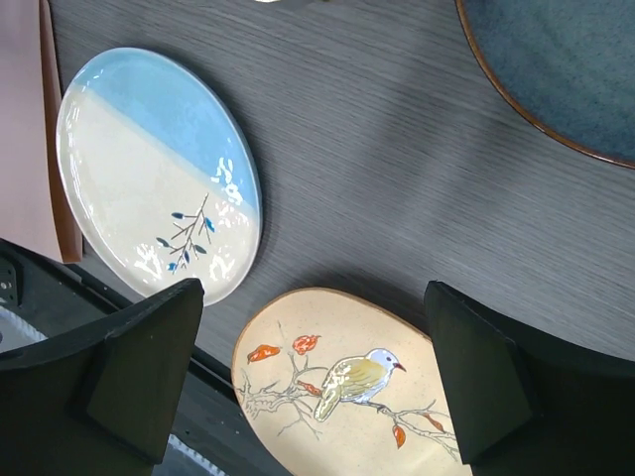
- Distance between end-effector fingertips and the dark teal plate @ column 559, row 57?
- ~15.5 cm
